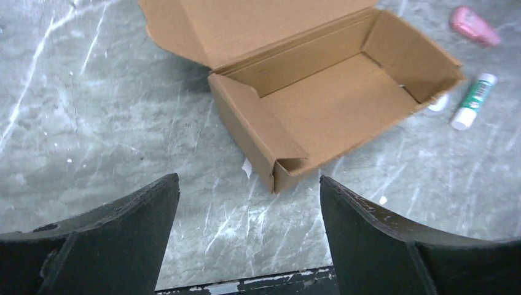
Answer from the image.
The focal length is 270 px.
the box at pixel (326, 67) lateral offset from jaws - right by 2.9 inches
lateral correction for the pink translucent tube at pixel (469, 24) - right
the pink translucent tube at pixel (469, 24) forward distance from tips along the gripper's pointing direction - 9.9 inches
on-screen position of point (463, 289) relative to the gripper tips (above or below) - below
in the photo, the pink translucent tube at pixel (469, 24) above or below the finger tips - above
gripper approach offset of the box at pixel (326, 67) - 6.4 inches
